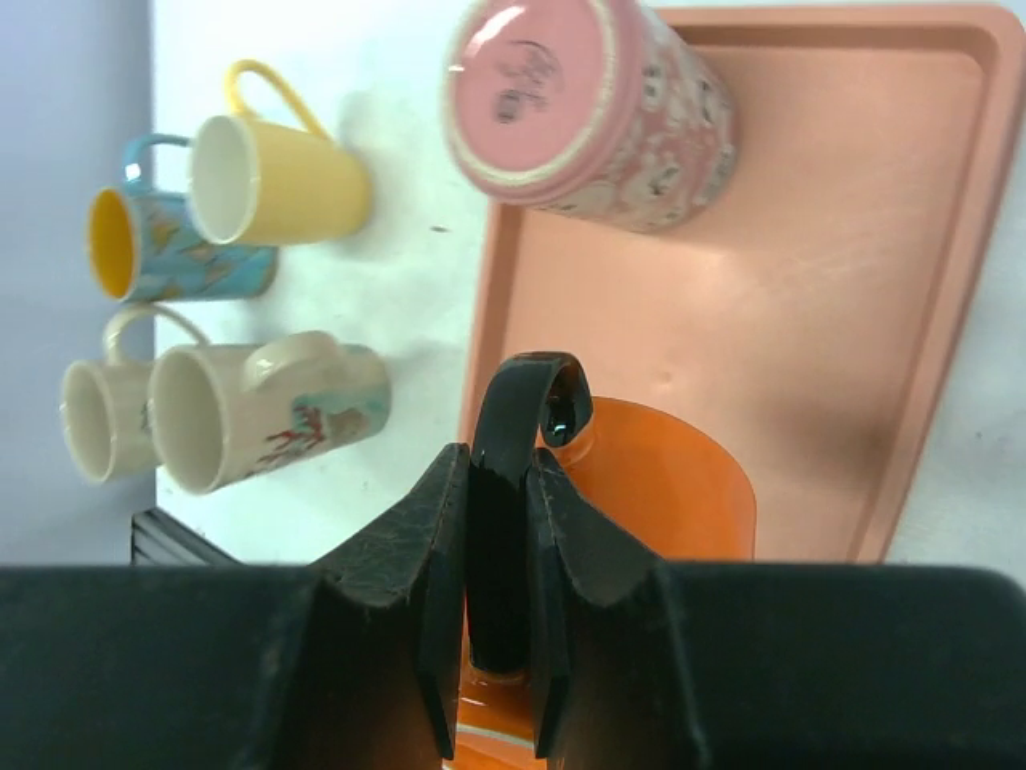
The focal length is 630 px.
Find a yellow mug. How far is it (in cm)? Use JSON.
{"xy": [268, 183], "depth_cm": 38.1}
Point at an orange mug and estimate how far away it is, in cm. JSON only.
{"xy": [643, 466], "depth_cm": 16.0}
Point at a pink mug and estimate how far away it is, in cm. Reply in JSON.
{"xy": [585, 113], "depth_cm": 21.1}
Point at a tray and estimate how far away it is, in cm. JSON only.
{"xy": [789, 321], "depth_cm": 29.3}
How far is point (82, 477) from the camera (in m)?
0.694
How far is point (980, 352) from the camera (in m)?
0.262
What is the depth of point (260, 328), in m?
0.559
